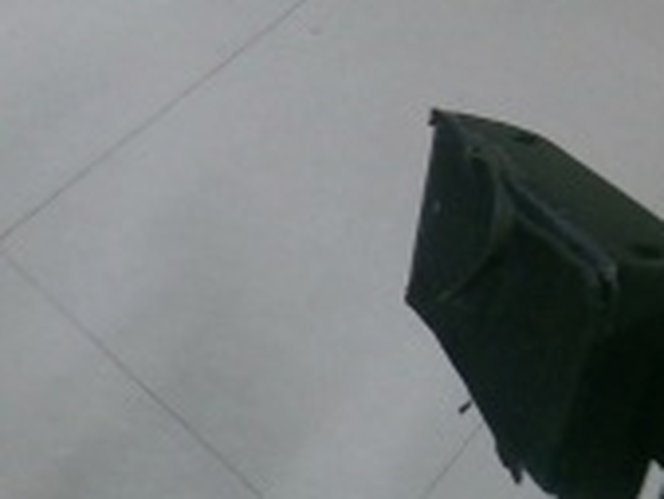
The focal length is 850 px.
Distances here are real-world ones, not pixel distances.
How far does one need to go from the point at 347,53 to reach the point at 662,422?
13.6 centimetres

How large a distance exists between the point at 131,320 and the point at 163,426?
0.022 m

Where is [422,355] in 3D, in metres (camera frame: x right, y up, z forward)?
(0.016, -0.020, 0.170)

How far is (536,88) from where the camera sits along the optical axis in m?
0.213

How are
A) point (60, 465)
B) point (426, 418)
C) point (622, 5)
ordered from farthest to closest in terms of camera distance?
1. point (622, 5)
2. point (426, 418)
3. point (60, 465)

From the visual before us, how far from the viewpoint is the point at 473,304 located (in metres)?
0.107

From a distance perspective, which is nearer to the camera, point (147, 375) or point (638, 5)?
point (147, 375)

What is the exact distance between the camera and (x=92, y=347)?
0.155 metres

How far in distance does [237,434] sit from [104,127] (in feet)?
0.243

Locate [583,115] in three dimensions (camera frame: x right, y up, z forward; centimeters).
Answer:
(5.5, 3.0, 21.2)

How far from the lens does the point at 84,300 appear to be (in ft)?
0.524

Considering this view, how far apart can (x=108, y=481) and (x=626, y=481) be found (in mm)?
85

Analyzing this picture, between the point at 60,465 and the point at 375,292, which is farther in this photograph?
the point at 375,292

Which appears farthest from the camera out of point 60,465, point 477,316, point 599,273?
point 60,465

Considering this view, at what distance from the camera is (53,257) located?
163mm

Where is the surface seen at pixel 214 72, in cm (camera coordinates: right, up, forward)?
(-2.8, 4.1, 19.6)

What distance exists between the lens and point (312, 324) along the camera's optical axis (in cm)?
16.8

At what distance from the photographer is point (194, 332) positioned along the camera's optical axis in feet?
0.530

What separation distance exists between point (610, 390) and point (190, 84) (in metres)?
0.130

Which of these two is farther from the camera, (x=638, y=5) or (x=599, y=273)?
(x=638, y=5)

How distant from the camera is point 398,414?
0.534 ft

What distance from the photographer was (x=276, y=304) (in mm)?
169
